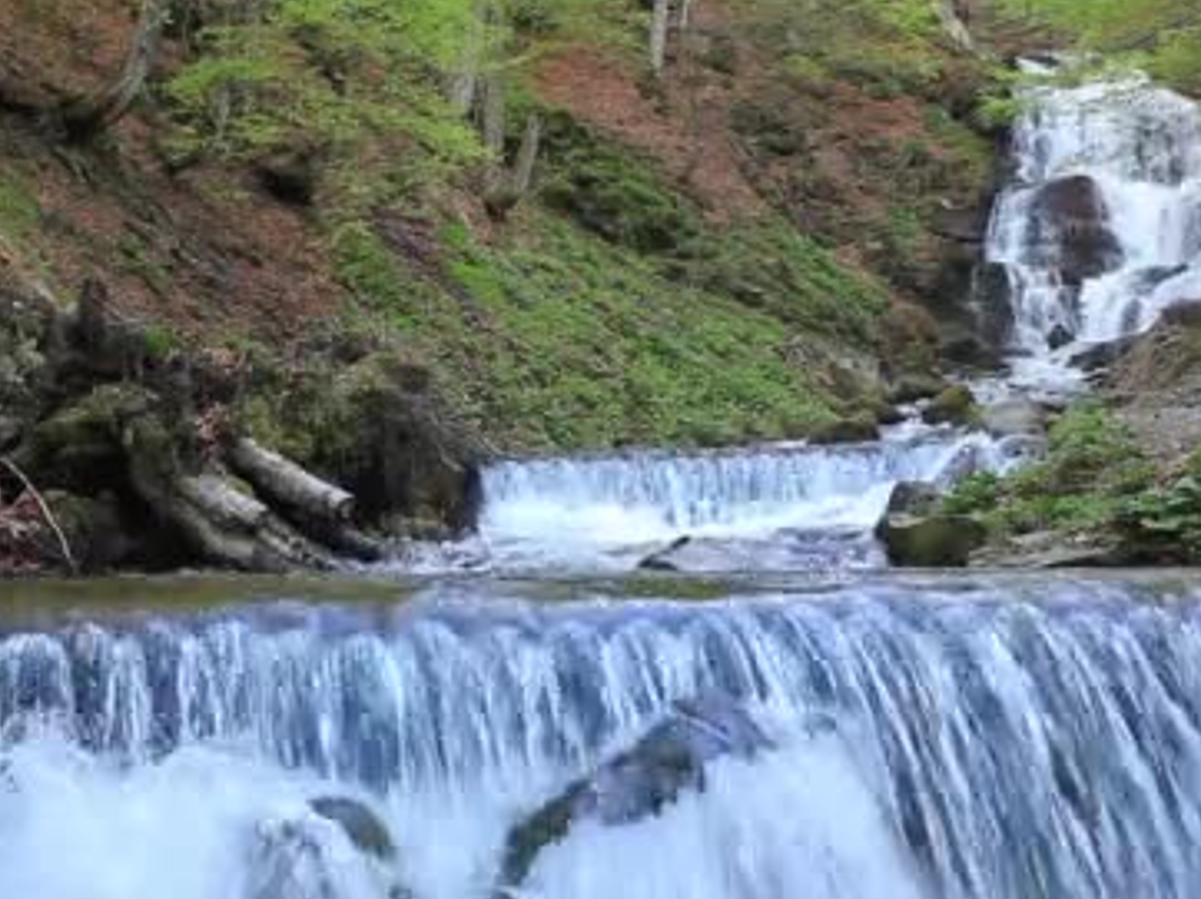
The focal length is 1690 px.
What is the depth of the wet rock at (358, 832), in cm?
672.1
